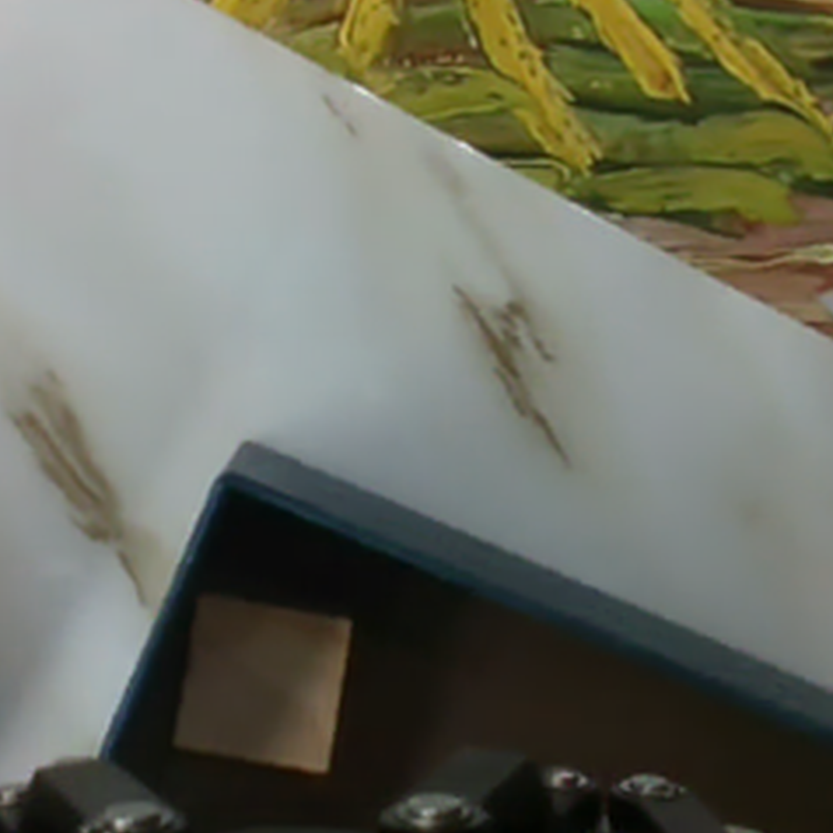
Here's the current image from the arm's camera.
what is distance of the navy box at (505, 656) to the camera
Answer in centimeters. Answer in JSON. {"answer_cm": 33.4}
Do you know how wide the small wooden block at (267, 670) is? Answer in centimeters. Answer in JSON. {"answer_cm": 3.0}
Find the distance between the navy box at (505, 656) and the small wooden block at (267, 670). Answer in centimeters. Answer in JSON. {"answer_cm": 5.8}
